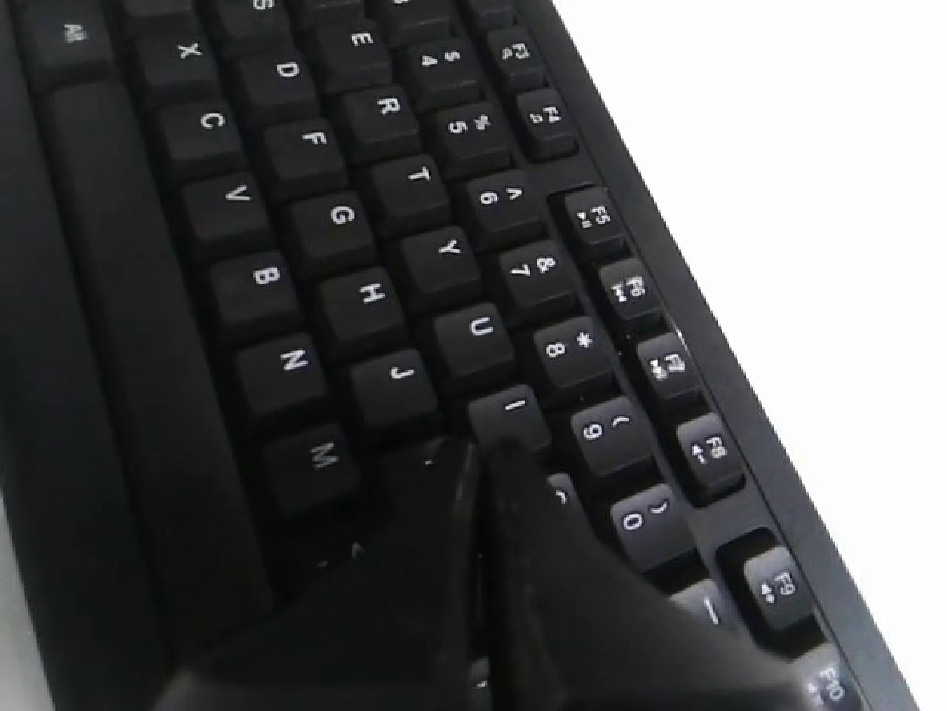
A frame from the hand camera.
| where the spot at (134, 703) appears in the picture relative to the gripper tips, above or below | Below. |
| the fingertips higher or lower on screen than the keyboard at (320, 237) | Lower. |
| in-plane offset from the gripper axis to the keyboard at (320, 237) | 1.3 inches to the left, 1.5 inches up. |
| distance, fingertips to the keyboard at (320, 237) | 2.7 inches. |
